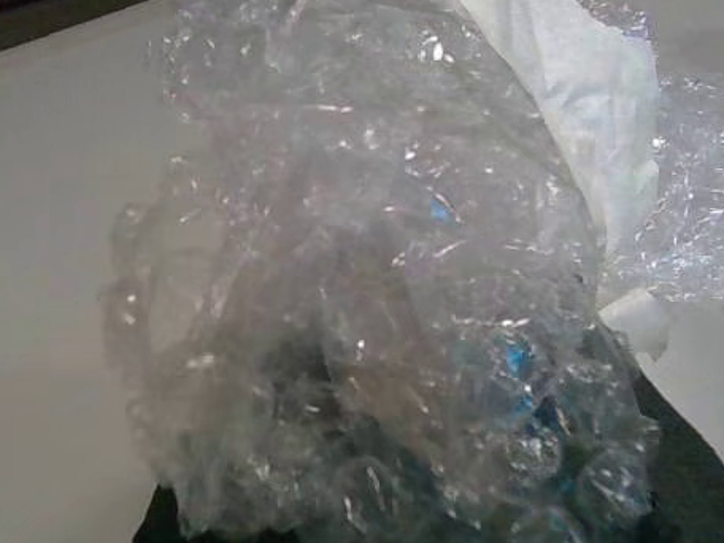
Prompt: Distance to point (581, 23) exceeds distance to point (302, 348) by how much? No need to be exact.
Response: 24 mm

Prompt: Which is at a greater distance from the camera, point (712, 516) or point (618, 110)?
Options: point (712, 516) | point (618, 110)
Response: point (618, 110)

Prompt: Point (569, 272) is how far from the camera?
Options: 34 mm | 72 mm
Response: 72 mm

